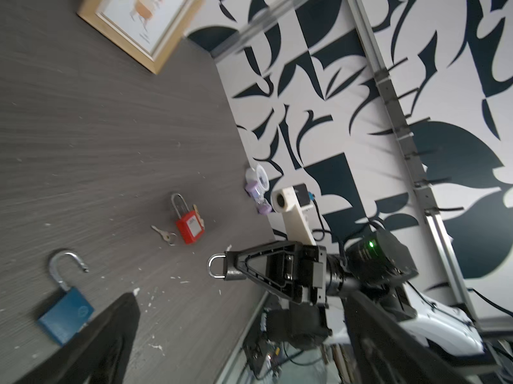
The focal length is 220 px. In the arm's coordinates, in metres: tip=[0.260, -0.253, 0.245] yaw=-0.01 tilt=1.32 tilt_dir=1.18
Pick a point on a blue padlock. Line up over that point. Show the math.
Blue padlock: pixel (63, 320)
Where the gripper would land: (23, 337)
Error right in the image: about 0.021 m
Error up in the image: about 0.013 m
Image right, in the arm's axes = (cos(yaw), sin(yaw)) = (cos(-0.01), sin(-0.01)) = (1.000, -0.010)
Image up, in the arm's axes = (-sin(yaw), cos(yaw)) = (0.010, 1.000)
Move = error right * image right + error up * image up = 0.021 * (1.000, -0.010) + 0.013 * (0.010, 1.000) = (0.021, 0.013) m
Goal = tip + move = (0.260, -0.253) + (0.021, 0.013) = (0.281, -0.240) m
Length of the move = sqrt(0.021^2 + 0.013^2) = 0.025 m
Lined up before moving (within 0.02 m)? 0.025 >= 0.02, so no
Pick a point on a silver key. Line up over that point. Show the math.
Silver key: pixel (166, 235)
Where the gripper would land: (23, 337)
Error right in the image: about 0.126 m
Error up in the image: about 0.140 m
Image right, in the arm's axes = (cos(yaw), sin(yaw)) = (cos(-0.01), sin(-0.01)) = (1.000, -0.010)
Image up, in the arm's axes = (-sin(yaw), cos(yaw)) = (0.010, 1.000)
Move = error right * image right + error up * image up = 0.126 * (1.000, -0.010) + 0.140 * (0.010, 1.000) = (0.127, 0.139) m
Goal = tip + move = (0.260, -0.253) + (0.127, 0.139) = (0.387, -0.114) m
Length of the move = sqrt(0.127^2 + 0.139^2) = 0.188 m
Lined up before moving (within 0.02 m)? 0.188 >= 0.02, so no
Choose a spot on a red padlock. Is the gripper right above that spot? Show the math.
Red padlock: pixel (190, 227)
Where the gripper would land: (23, 337)
Error right in the image: about 0.157 m
Error up in the image: about 0.163 m
Image right, in the arm's axes = (cos(yaw), sin(yaw)) = (cos(-0.01), sin(-0.01)) = (1.000, -0.010)
Image up, in the arm's axes = (-sin(yaw), cos(yaw)) = (0.010, 1.000)
Move = error right * image right + error up * image up = 0.157 * (1.000, -0.010) + 0.163 * (0.010, 1.000) = (0.159, 0.161) m
Goal = tip + move = (0.260, -0.253) + (0.159, 0.161) = (0.419, -0.092) m
Length of the move = sqrt(0.159^2 + 0.161^2) = 0.226 m
Lined up (within 0.02 m)? 0.226 >= 0.02, so no
